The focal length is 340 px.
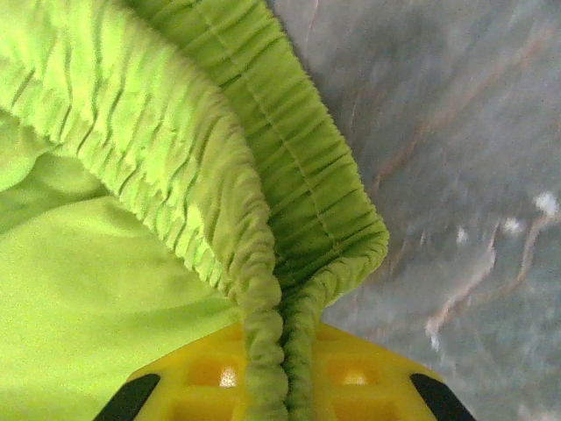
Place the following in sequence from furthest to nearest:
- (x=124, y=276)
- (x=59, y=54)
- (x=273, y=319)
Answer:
(x=124, y=276) → (x=59, y=54) → (x=273, y=319)

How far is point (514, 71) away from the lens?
0.076 metres

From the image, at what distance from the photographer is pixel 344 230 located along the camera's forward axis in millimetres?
91

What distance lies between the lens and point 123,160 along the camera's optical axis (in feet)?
0.326

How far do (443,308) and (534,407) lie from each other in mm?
45

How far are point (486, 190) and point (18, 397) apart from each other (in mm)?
197

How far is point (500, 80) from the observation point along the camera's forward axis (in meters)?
0.077

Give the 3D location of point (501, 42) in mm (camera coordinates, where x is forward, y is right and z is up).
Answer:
(75, 48, 36)

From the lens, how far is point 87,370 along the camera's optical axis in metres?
0.132

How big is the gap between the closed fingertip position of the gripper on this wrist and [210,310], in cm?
3.2

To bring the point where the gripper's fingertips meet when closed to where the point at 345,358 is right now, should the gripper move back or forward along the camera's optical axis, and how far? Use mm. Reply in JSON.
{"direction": "back", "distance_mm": 23}

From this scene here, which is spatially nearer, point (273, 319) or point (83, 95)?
point (273, 319)

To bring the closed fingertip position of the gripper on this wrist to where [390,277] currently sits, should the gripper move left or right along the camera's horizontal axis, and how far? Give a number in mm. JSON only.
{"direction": "right", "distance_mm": 31}

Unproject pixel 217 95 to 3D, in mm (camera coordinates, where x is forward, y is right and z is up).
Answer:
(87, -17, 29)

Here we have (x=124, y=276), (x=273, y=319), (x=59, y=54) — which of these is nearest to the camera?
(x=273, y=319)

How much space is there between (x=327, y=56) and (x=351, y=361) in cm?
7.0

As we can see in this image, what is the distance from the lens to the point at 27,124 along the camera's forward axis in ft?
0.335

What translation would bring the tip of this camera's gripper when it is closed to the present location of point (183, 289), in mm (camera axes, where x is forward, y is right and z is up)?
(19, -33, 8)

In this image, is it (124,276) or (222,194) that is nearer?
(222,194)

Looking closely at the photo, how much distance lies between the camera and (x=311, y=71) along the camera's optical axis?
0.283 feet

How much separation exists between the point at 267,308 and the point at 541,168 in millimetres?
73

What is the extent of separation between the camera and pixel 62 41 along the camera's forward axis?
91mm

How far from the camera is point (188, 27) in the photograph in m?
0.086

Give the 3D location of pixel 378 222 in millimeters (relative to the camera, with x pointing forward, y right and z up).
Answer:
(90, 25, -4)

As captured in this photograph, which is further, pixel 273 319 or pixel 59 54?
pixel 59 54

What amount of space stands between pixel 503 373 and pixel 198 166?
11.1 cm
